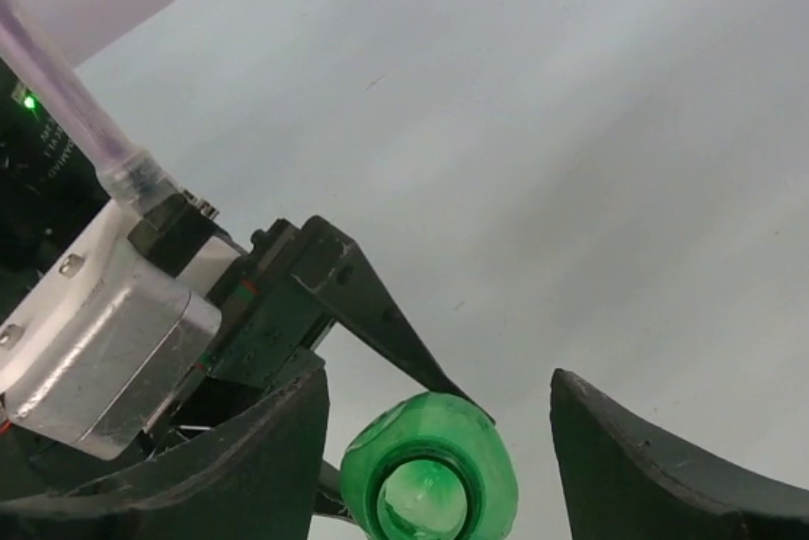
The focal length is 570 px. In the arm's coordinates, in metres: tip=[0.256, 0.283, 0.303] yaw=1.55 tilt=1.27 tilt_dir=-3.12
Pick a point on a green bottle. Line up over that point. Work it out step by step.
Green bottle: at (429, 491)
Spot straight below the gripper: (451, 407)
Offset right in the image ~ -0.003 m
Offset up in the image ~ -0.027 m
Image right, in the arm's axes = (cos(yaw), sin(yaw)) = (cos(1.55), sin(1.55)) = (0.021, 1.000)
Image up, in the arm's axes = (-sin(yaw), cos(yaw)) = (-1.000, 0.021)
Move = offset right * image right + offset up * image up = -0.003 * (0.021, 1.000) + (-0.027) * (-1.000, 0.021) = (0.027, -0.004) m
Target = tip + move = (0.256, 0.283) + (0.027, -0.004) = (0.283, 0.279) m
Distance to move = sqrt(0.027**2 + (-0.004)**2) = 0.027 m
Lined up to begin with (within 0.02 m)? 0.027 >= 0.02, so no
